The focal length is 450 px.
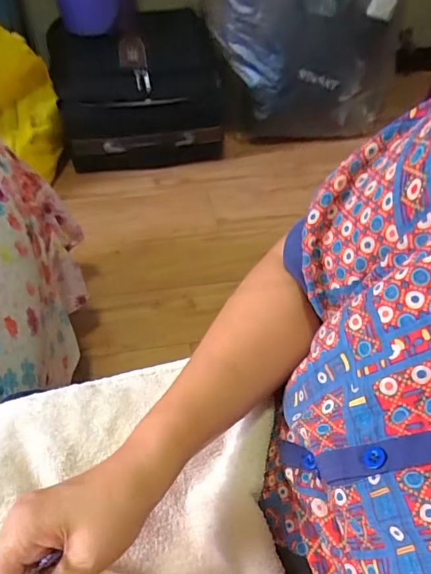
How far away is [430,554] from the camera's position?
0.193m

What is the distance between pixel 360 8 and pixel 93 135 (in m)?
0.764

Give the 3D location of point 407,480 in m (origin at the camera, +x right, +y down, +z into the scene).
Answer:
(0.102, 0.104, 0.218)

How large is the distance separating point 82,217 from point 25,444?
3.205 feet

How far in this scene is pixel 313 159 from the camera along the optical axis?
1.534 meters

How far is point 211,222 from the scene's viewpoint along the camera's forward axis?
1.320m

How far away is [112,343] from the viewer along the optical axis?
1.047 metres

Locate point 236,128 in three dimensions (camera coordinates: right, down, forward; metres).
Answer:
(0.060, -0.416, 1.467)

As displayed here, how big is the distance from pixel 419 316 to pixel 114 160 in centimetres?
129.5

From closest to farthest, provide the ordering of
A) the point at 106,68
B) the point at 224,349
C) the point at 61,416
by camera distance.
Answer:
1. the point at 224,349
2. the point at 61,416
3. the point at 106,68

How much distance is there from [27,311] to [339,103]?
3.802 feet

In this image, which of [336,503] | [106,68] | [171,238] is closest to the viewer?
[336,503]

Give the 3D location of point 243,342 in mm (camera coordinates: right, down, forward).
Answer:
(21, 47, 336)

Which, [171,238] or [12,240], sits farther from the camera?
[171,238]

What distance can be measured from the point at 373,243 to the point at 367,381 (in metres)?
0.100

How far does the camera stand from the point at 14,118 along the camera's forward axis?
4.543 feet

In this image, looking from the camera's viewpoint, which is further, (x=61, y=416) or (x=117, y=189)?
(x=117, y=189)

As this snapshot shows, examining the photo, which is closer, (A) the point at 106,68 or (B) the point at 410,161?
(B) the point at 410,161

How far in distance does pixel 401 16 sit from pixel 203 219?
872 mm

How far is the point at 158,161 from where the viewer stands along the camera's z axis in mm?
1436

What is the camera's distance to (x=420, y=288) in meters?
0.250

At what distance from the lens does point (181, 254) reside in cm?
123.2

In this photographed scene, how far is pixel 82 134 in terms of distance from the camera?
4.453 ft
